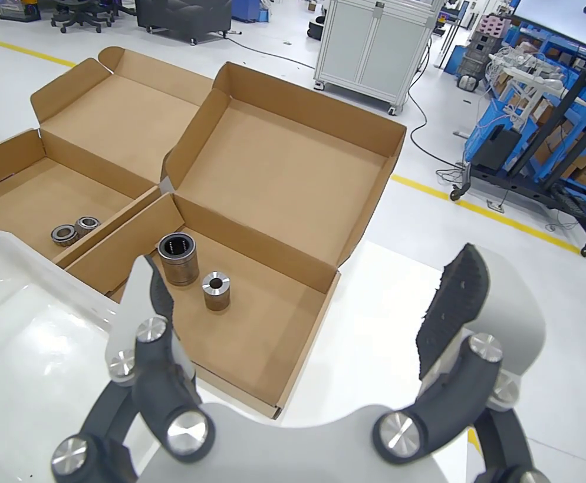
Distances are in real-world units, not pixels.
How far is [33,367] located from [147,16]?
13.733 feet

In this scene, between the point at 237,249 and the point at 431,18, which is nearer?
the point at 237,249

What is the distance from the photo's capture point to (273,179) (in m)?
0.478

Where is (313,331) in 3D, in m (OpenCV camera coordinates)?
(0.025, 0.117, 0.364)

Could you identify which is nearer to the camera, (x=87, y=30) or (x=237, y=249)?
(x=237, y=249)

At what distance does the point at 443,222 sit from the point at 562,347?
2.887 ft

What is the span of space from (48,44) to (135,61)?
320.0 cm

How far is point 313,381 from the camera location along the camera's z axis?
391 millimetres

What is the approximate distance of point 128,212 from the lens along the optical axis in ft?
1.492

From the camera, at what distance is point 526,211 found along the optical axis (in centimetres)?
196.1

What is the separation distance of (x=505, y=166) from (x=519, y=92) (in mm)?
601

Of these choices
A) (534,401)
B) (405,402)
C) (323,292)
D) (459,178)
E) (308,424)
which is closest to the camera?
(308,424)

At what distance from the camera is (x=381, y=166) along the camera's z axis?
468 mm

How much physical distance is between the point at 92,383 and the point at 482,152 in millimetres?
2308

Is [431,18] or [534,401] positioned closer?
[534,401]

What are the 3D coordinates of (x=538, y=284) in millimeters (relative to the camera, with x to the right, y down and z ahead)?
(1378, 241, 1466)

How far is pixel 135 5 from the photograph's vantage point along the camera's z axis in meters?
3.136

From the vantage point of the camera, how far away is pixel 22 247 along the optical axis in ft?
1.151

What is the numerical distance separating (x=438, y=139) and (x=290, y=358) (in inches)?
111.96

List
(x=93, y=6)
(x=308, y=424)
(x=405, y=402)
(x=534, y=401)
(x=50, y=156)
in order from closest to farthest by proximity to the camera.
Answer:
(x=308, y=424) → (x=405, y=402) → (x=50, y=156) → (x=534, y=401) → (x=93, y=6)

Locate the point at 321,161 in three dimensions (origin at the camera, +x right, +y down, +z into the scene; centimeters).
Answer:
(4.5, -13.7, 47.8)

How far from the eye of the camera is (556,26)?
1221 millimetres

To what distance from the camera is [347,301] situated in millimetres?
483
